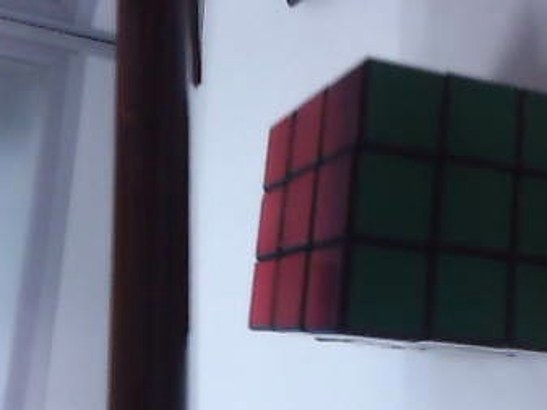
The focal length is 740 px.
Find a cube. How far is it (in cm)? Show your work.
Location: (424, 203)
Edges: (415, 340), (435, 73)
Span in the image = √((435 − 415)² + (340 − 73)²) = 268 px
Physical span ≈ 5.6 cm
Depth = focal length × physical span ÷ span in the image = 740 × 5.6 ÷ 268 = 15.5 cm
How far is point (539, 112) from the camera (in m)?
0.16
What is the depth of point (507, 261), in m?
0.16
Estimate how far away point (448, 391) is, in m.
0.21
